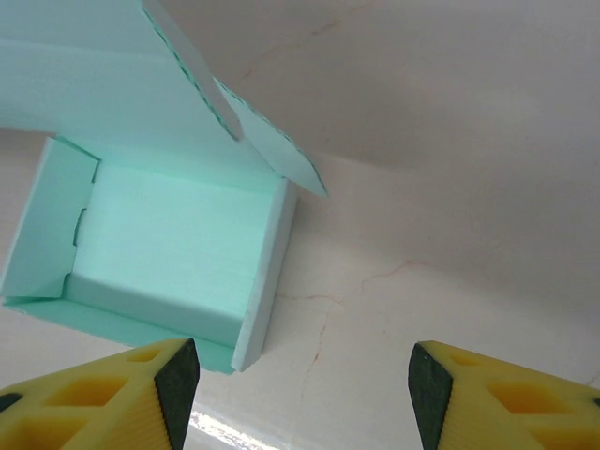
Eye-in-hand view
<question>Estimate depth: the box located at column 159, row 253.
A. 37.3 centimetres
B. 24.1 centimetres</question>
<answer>B. 24.1 centimetres</answer>
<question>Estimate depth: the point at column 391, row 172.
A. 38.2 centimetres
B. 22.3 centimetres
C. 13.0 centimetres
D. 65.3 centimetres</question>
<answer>B. 22.3 centimetres</answer>
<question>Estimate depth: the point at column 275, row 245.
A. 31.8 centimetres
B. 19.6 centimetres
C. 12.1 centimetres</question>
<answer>B. 19.6 centimetres</answer>
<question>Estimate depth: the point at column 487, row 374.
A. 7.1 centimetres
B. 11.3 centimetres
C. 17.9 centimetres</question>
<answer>A. 7.1 centimetres</answer>
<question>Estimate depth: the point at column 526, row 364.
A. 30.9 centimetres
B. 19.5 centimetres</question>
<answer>B. 19.5 centimetres</answer>
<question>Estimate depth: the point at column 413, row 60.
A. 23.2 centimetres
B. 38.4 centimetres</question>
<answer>A. 23.2 centimetres</answer>
